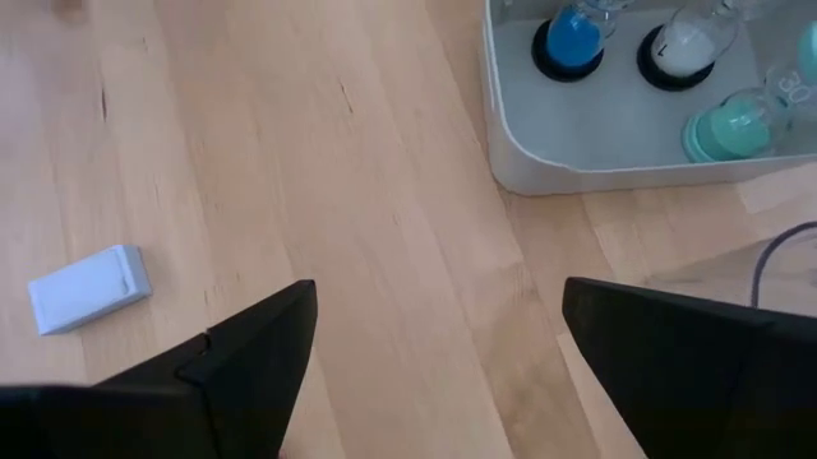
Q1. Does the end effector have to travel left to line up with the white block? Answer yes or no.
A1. Yes.

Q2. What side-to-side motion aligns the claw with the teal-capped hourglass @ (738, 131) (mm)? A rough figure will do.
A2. 176 mm right.

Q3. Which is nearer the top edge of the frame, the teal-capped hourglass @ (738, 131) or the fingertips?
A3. The teal-capped hourglass @ (738, 131).

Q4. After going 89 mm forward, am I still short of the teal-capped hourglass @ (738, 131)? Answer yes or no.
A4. Yes.

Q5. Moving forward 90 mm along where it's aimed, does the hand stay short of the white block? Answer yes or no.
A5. Yes.

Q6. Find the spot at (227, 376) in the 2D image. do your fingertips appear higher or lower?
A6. Higher.

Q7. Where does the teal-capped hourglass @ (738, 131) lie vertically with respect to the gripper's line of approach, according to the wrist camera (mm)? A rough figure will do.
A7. 26 mm up.

